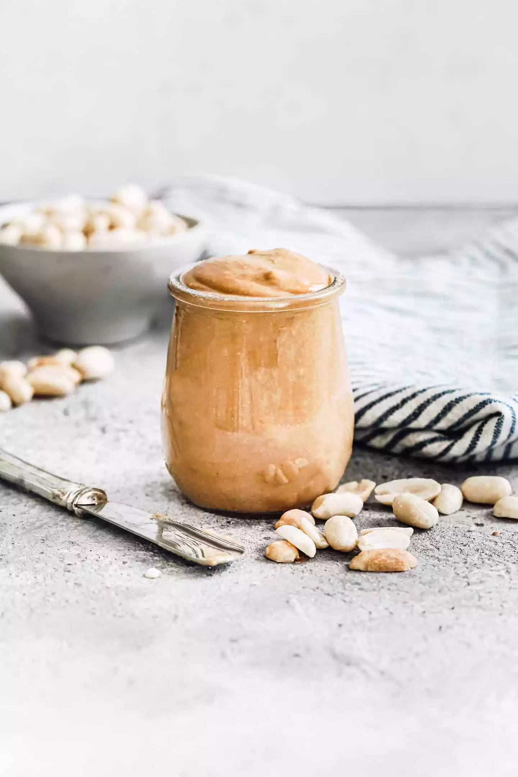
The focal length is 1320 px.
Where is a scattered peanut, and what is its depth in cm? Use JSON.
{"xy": [384, 560], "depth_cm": 42.0}
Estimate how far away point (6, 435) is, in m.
0.542
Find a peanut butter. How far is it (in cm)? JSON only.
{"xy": [258, 384], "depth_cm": 43.8}
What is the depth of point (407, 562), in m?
0.421
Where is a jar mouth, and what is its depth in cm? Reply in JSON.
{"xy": [254, 300], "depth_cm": 42.9}
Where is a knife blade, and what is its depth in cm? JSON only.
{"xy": [168, 534], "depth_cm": 43.0}
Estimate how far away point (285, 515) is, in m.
0.444
